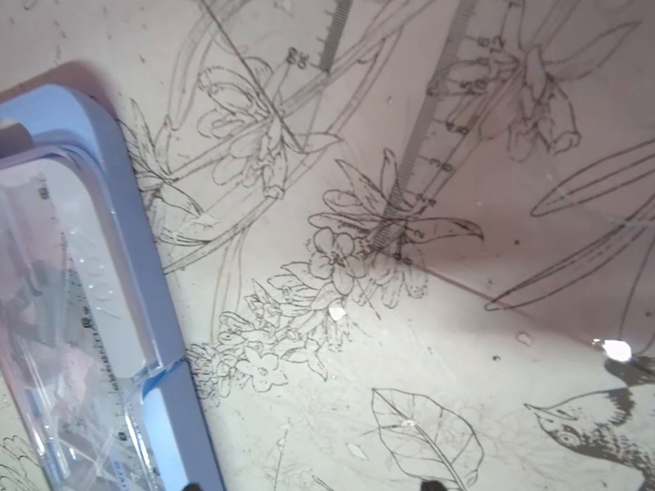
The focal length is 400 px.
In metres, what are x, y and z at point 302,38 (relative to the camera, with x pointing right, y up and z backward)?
(-0.008, 0.058, -0.126)

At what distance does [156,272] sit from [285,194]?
0.216 feet

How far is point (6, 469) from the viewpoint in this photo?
10.22 inches

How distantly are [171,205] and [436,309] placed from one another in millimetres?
105

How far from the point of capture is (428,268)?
13.0 centimetres

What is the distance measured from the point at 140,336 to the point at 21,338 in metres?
0.079

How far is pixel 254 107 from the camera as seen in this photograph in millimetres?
136

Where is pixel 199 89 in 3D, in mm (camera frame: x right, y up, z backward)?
(-44, 50, -141)

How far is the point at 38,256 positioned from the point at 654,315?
0.216 metres

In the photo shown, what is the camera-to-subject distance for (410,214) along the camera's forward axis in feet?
0.417

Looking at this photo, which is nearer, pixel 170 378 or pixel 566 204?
pixel 566 204

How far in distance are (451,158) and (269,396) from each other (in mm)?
111

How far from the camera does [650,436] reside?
120 mm

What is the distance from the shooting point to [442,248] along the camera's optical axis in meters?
0.127

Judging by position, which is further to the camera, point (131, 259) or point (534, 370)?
point (131, 259)

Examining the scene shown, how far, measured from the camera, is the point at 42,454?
20.0cm

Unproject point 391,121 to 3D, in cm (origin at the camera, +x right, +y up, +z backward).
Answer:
(1.9, 3.4, -12.3)

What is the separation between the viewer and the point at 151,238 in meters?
0.162

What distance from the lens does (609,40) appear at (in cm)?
10.3

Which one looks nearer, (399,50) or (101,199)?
(399,50)

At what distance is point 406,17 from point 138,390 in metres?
0.158
